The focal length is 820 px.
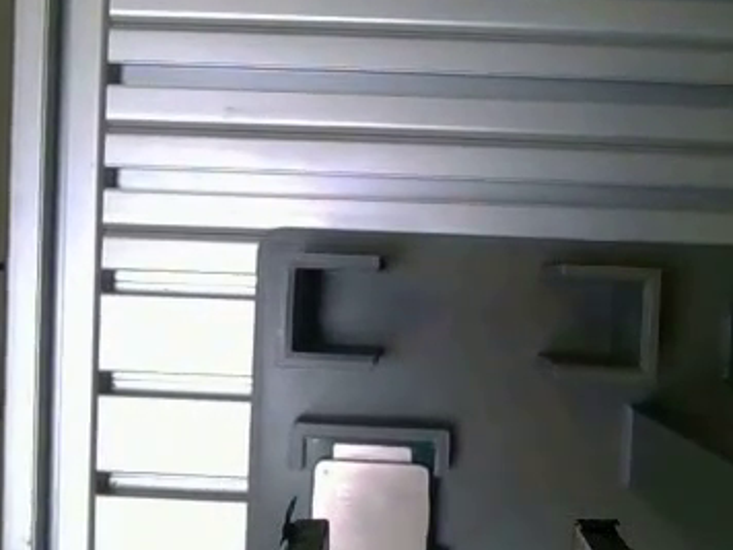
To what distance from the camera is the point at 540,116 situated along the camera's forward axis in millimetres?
309

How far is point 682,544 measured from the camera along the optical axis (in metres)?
0.302

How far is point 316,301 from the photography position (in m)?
0.307

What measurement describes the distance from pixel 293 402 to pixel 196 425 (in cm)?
4.1

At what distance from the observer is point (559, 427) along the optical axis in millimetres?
304

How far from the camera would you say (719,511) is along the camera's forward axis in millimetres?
207

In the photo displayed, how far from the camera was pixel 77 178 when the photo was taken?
0.317 metres

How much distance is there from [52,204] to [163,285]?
0.054m

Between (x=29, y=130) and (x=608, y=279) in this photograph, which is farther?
(x=29, y=130)

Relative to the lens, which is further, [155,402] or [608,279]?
[155,402]

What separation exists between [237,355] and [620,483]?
0.154 m

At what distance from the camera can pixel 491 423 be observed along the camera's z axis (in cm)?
30.4

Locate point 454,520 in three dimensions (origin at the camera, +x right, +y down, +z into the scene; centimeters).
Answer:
(3.3, 9.3, 30.5)

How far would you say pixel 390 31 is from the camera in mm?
312

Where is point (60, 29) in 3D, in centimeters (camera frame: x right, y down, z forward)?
(-11.8, -9.5, 32.0)

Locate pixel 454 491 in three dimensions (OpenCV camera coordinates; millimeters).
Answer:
(33, 82, 305)

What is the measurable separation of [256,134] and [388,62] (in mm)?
57

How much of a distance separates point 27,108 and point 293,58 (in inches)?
4.09

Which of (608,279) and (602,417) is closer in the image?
(608,279)

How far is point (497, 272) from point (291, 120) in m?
0.097

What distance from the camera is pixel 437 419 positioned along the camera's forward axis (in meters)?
0.305
